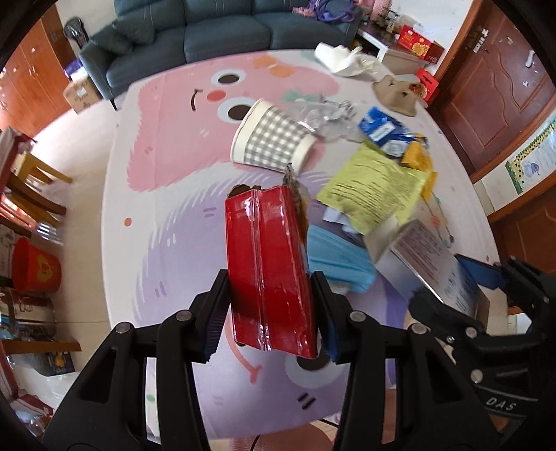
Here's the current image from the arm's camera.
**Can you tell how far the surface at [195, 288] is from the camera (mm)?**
220mm

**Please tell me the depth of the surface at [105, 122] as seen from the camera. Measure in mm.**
1186mm

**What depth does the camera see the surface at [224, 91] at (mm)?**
337mm

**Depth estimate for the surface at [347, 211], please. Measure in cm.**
23.8cm

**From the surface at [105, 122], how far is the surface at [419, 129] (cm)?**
194.7cm

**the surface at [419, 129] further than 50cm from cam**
no

